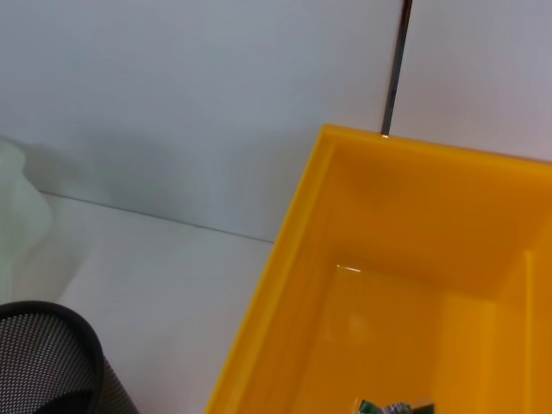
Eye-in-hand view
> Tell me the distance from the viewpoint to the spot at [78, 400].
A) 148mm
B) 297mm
B
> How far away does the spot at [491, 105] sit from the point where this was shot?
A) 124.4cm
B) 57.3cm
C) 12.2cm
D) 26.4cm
D
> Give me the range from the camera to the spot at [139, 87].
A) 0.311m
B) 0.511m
A
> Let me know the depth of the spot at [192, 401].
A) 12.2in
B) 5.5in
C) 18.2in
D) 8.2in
A
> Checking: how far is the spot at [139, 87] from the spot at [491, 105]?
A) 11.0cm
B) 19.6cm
B
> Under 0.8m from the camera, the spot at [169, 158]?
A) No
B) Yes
B
